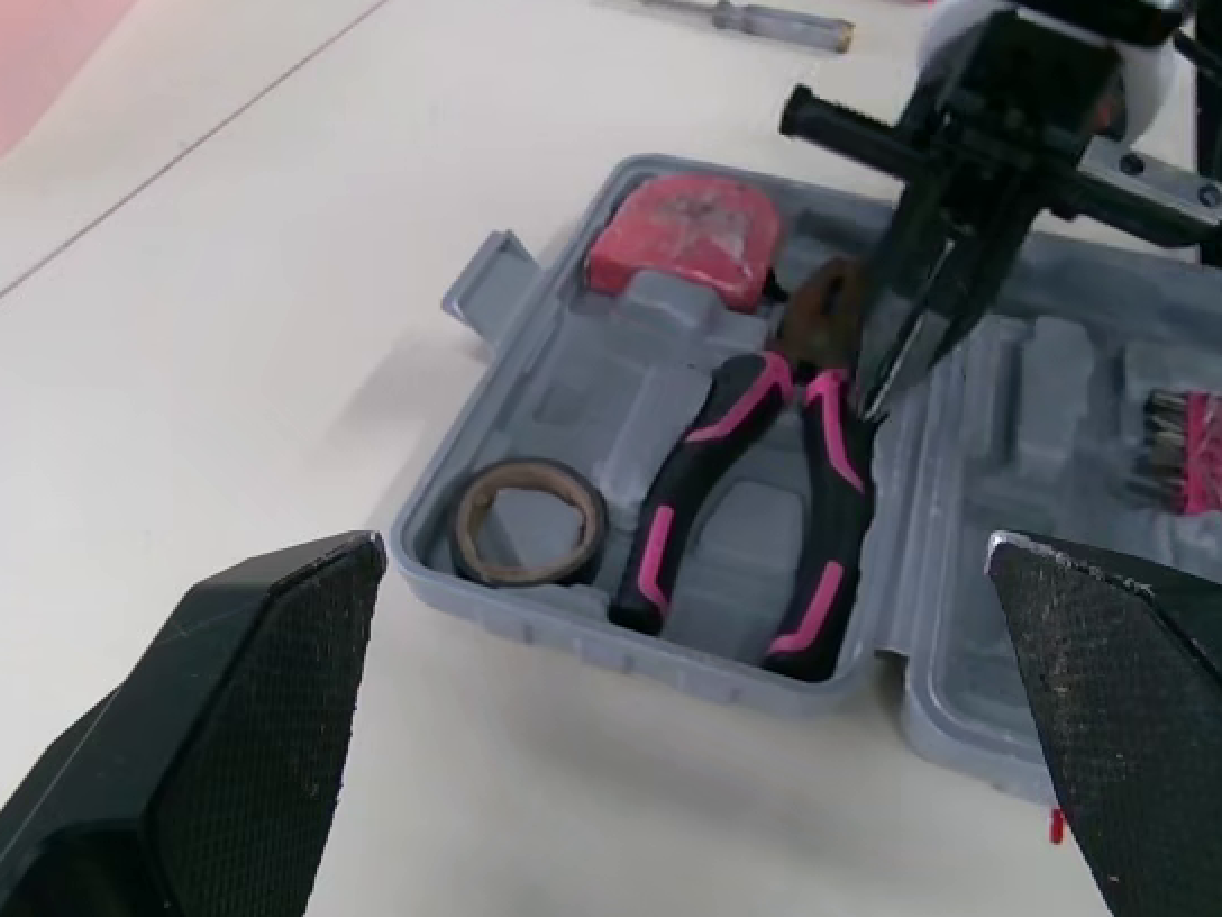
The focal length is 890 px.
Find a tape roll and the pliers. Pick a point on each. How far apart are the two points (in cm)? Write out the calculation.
Tape roll: at (526, 473), depth ≈ 24.5 cm
Pliers: at (812, 353), depth ≈ 26.9 cm
Offset in the image plane ≈ 9.2 cm
Depth offset = 26.9 − 24.5 = 2.4 cm
Straight-line distance = √(offset in the image plane² + depth offset²) = √(9.2² + 2.4²) = 9.5 cm
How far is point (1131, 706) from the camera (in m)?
0.075
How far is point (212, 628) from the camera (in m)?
0.070
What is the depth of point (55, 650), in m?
0.222
